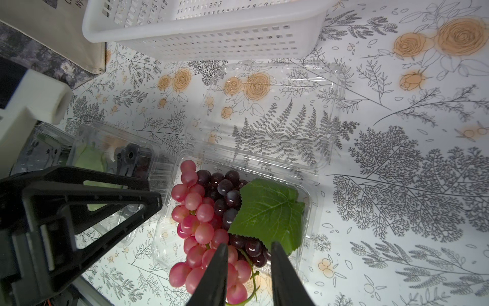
How far forward of the tool tip is the white basket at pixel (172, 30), along the tool axis, in centimeters?
Answer:
That'd be 14.7 cm.
How much left-right adjustment before the fingers are lined up with the white basket, in centimeters?
Answer:
Best guess: 7.8 cm left.
Quick one: in the hand's frame, is the white basket up or down from the tool line, and how far, in centimeters?
Answer:
11.6 cm up in the tool frame.
